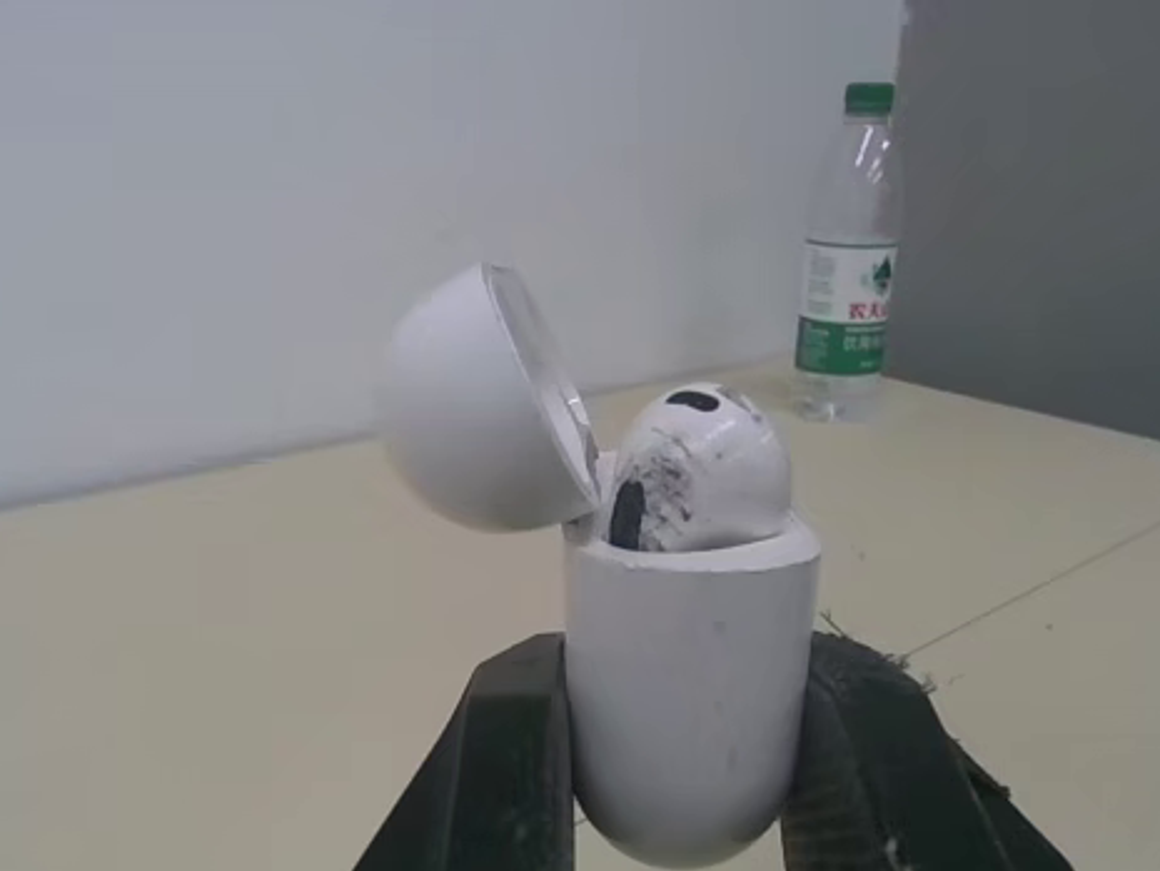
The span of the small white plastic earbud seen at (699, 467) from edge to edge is 1.4 cm.
